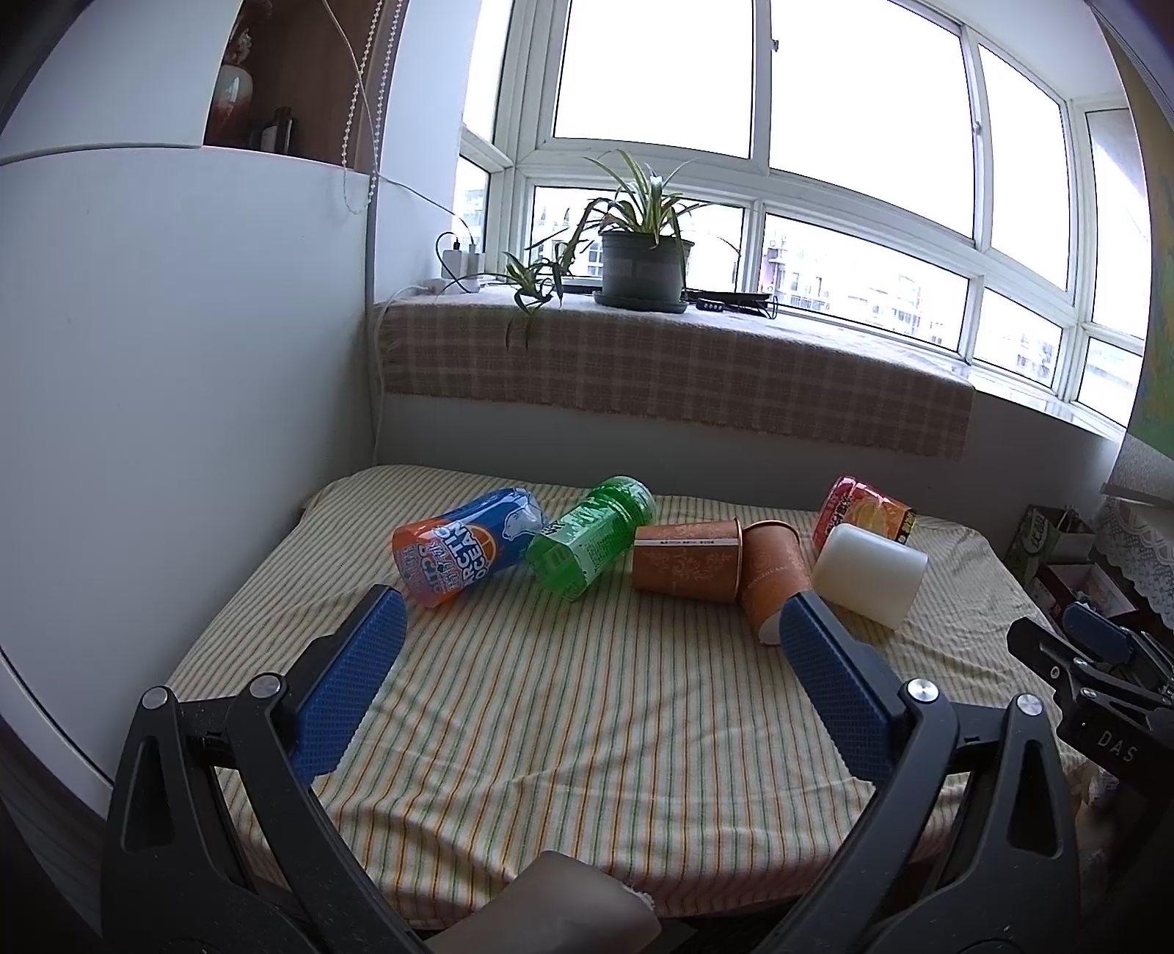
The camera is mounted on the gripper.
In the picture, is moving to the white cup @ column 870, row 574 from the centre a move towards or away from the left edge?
Away from
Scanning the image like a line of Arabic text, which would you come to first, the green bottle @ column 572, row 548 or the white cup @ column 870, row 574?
The white cup
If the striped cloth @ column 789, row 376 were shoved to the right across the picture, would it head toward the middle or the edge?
The edge
